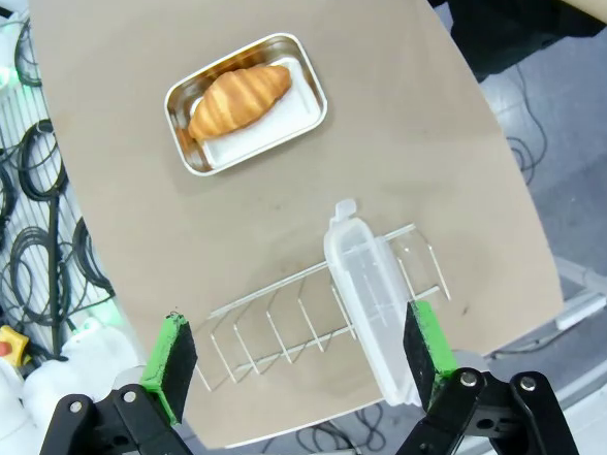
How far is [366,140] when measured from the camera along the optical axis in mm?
455

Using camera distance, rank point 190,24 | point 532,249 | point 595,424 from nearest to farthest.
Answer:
point 532,249 < point 190,24 < point 595,424

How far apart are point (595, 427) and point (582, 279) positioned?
775 mm

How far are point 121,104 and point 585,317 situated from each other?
170.7 cm

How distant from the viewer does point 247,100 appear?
1.418 feet

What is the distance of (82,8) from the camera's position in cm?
50.1

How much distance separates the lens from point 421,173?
44.8 cm

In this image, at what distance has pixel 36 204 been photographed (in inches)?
27.77

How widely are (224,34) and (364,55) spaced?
19.6 cm

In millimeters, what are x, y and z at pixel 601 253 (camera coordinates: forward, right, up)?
(1196, 1224, -99)

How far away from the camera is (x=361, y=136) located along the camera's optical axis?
45.5 centimetres

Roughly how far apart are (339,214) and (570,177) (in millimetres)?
1309

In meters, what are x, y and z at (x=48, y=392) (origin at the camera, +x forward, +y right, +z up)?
(0.461, -0.412, -0.262)

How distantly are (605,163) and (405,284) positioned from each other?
1344 millimetres

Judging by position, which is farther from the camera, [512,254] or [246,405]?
[246,405]

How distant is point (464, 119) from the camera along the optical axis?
0.434 meters

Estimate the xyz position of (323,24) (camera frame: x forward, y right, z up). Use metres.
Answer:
(0.448, 0.026, 0.270)

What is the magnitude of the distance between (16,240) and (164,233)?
1.759 feet

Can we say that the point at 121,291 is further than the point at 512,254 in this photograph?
Yes

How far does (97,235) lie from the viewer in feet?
1.735

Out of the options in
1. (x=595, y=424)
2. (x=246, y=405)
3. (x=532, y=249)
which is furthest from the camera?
(x=595, y=424)

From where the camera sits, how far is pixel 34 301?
730 mm

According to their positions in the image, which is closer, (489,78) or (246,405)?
(246,405)
